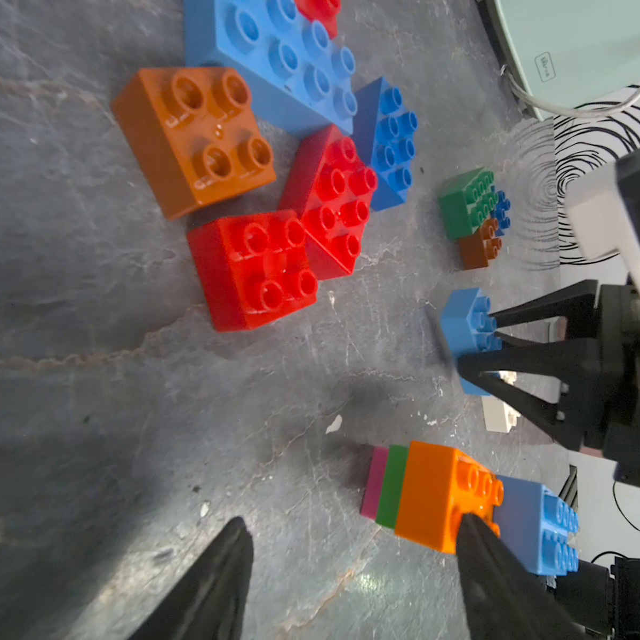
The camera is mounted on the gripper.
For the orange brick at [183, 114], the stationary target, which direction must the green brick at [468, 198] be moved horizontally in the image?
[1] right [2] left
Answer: 2
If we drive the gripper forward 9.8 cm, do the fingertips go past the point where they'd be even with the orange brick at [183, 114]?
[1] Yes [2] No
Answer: 1
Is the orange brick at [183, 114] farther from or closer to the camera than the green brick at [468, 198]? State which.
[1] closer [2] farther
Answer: 1
